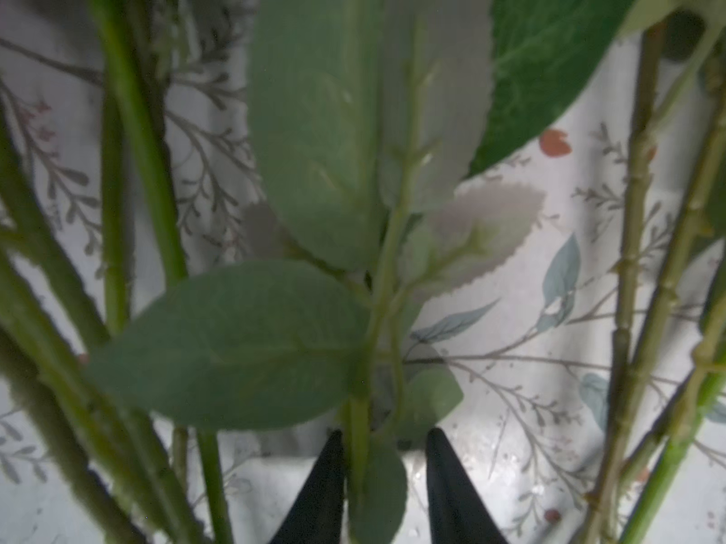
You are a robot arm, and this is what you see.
[request] How much distance separates the camera from the spot at pixel (348, 487)?
[reply] I'd say 3.1 inches.
[request] Find the distance between the spot at pixel (538, 466) and the camera.
[reply] Its depth is about 3.8 inches.
[request] the depth at the spot at pixel (674, 20)?
[reply] 3.0 inches from the camera.
[request] Looking at this photo, what's the depth of the spot at pixel (672, 254)?
[reply] Estimated at 3.4 inches.
